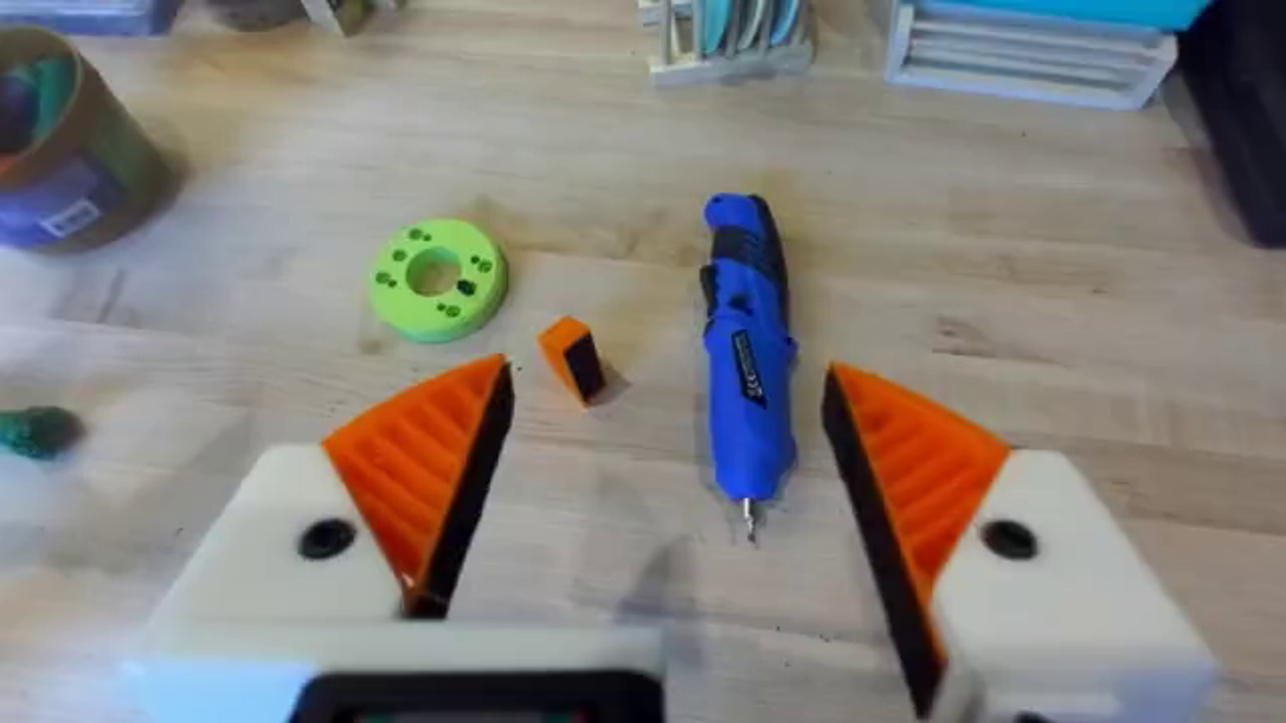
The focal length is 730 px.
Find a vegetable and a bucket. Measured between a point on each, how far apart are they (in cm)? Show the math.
Vegetable: pixel (31, 430), depth ≈ 45.7 cm
Bucket: pixel (65, 123), depth ≈ 46.7 cm
Offset in the image plane ≈ 19.6 cm
Depth offset = 46.7 − 45.7 = 1.0 cm
Total distance = √(offset in the image plane² + depth offset²) = √(19.6² + 1.0²) = 19.6 cm
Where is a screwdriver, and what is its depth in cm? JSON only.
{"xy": [748, 366], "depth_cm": 42.8}
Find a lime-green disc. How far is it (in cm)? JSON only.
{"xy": [437, 280], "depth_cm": 50.8}
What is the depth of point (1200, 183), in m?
0.52
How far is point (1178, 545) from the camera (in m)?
0.42
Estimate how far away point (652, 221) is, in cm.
52.5
